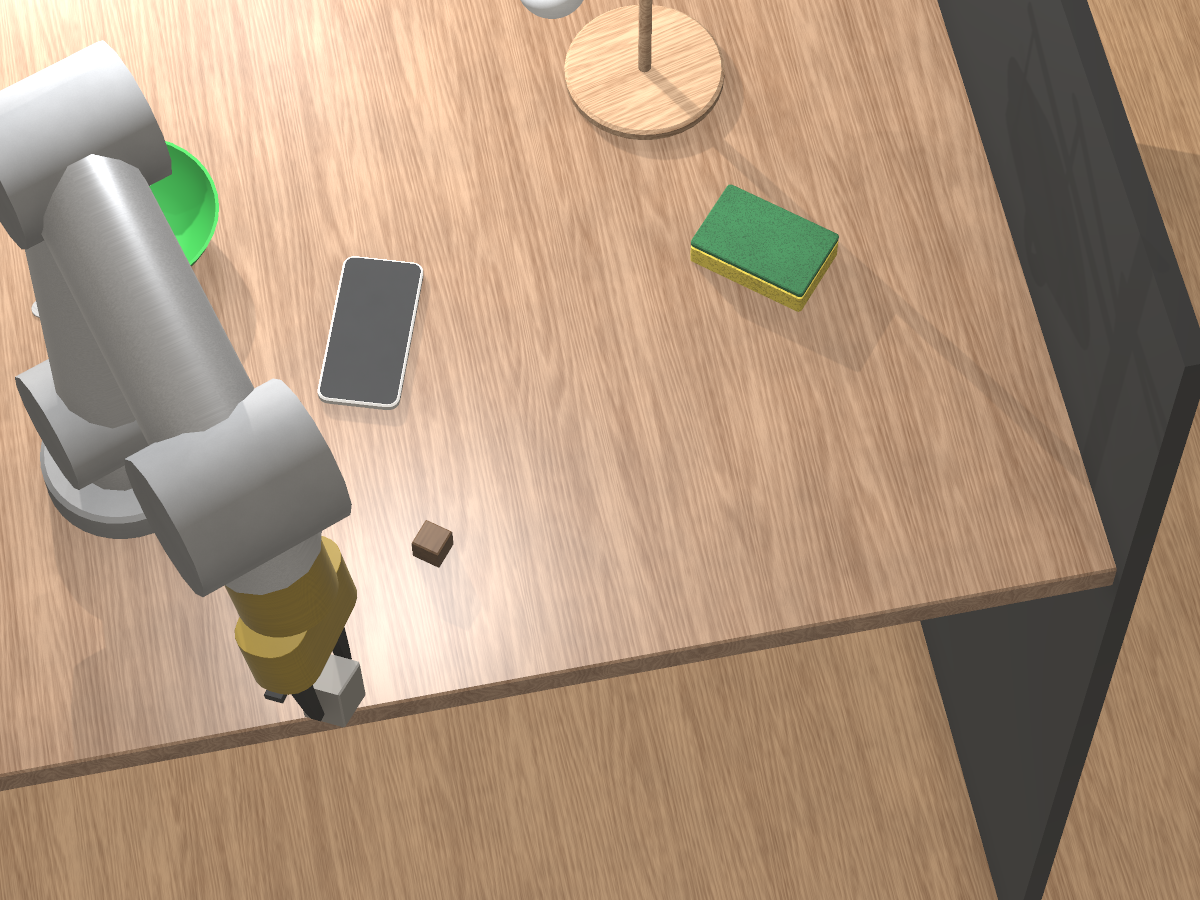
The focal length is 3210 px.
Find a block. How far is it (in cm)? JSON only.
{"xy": [339, 690], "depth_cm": 229.7}
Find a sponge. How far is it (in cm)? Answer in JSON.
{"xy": [764, 247], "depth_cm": 274.5}
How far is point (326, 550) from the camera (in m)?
2.235
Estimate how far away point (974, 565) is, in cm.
263.0
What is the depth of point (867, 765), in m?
3.451
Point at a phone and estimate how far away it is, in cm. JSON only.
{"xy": [370, 333], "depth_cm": 273.1}
